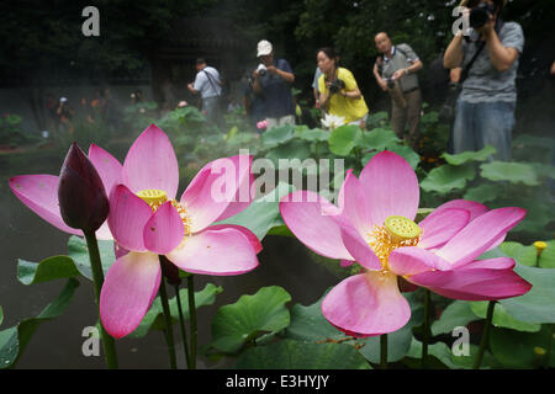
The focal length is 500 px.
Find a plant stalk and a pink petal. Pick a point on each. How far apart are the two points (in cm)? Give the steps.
Plant stalk: at (98, 288), depth ≈ 52.0 cm
Pink petal: at (474, 283), depth ≈ 50.2 cm
Offset across the image ≈ 38.1 cm
Depth offset = 52.0 - 50.2 = 1.8 cm
Total distance = sqrt(offset across the image^2 + depth offset^2) = sqrt(38.1^2 + 1.8^2) = 38.1 cm
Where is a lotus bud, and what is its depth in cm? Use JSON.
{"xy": [82, 192], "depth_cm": 48.9}
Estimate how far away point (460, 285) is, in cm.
50.8
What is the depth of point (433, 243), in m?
0.65
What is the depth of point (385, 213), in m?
0.67
